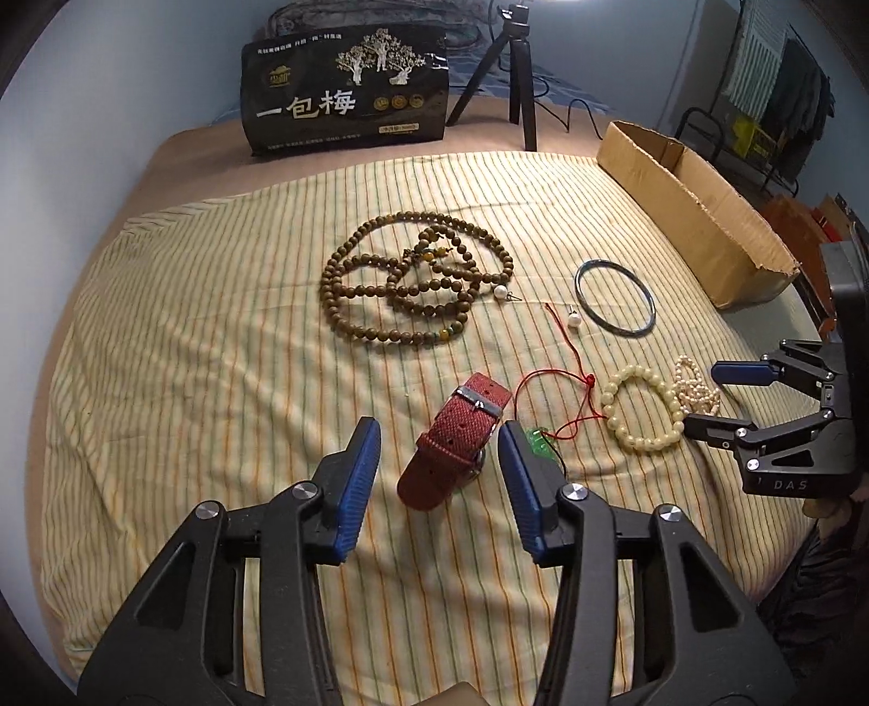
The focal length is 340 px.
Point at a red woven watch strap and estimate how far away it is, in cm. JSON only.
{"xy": [450, 440], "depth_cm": 10.8}
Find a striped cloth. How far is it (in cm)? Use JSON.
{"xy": [216, 380], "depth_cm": 16.5}
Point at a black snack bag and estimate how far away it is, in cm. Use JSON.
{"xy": [347, 92], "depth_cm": 28.0}
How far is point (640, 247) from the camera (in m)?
0.257
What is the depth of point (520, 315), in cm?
20.4
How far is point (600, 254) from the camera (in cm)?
24.4
